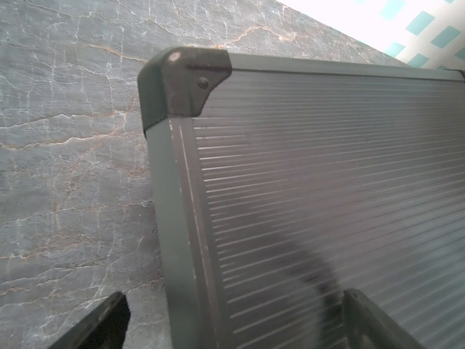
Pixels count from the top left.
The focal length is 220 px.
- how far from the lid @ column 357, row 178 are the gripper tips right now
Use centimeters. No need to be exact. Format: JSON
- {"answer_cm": 9}
